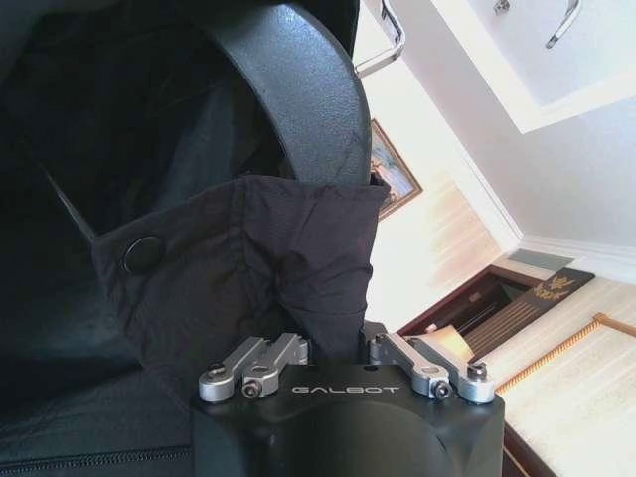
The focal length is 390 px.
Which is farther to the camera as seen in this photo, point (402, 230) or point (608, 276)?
point (402, 230)

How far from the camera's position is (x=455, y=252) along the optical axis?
12.169ft

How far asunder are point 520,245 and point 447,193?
33.08 inches

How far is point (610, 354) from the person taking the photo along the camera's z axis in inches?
74.78

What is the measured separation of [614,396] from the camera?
1.692 metres

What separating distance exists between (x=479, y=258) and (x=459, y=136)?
1167mm

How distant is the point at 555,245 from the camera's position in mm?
3141

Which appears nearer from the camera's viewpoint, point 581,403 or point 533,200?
point 581,403

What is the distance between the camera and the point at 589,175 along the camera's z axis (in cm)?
232.4

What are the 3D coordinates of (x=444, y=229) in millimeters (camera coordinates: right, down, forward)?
(1245, -117, 3691)

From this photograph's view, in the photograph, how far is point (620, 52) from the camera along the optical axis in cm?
179.0

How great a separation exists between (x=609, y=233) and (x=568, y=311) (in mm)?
615

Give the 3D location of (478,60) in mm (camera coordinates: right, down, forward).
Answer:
(1099, -1209, 2571)

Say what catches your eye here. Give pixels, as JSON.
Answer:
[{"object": "black shoulder bar", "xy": [298, 89]}]

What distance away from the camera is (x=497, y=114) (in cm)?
276.5

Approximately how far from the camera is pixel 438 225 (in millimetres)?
3687

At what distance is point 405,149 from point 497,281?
58.19 inches

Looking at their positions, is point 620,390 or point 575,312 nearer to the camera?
point 620,390
